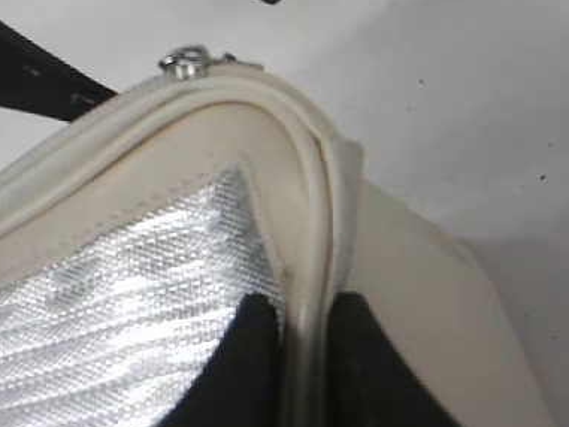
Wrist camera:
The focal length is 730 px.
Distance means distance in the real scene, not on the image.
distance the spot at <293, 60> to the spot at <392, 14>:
4.3 centimetres
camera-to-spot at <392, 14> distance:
26.8 centimetres
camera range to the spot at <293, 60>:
28.7 centimetres
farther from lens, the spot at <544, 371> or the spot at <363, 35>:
the spot at <363, 35>
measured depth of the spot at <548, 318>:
21.7 centimetres
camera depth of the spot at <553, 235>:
22.2 centimetres
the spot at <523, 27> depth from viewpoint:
24.1 centimetres
